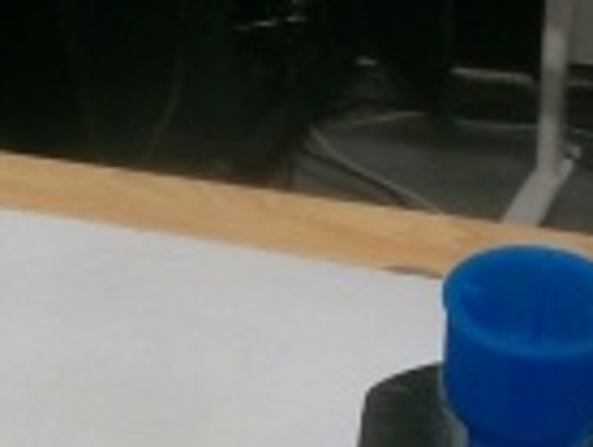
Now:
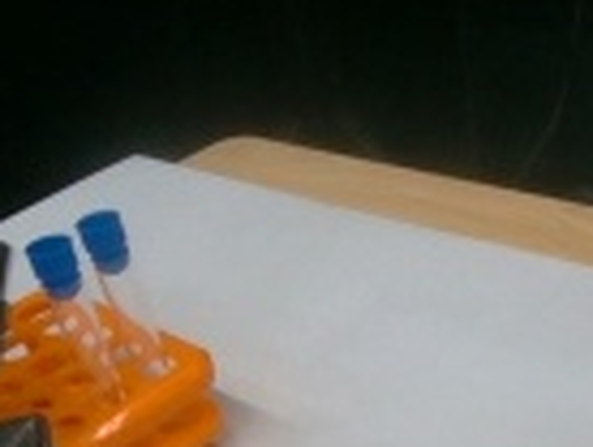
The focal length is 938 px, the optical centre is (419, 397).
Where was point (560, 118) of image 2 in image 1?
[182, 92]
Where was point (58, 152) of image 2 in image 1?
out of view
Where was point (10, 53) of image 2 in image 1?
out of view
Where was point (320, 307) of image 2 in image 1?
out of view
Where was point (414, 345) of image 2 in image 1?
out of view
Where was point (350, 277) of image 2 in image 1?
out of view
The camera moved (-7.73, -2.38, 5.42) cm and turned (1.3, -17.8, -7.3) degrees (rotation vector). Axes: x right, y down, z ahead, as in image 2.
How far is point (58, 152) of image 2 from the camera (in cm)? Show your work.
Match in image 1: out of view, so can't triangulate
Depth by eye: about 139.9 cm
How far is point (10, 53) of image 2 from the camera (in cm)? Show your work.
Match in image 1: out of view, so can't triangulate
Depth by eye: about 129.5 cm
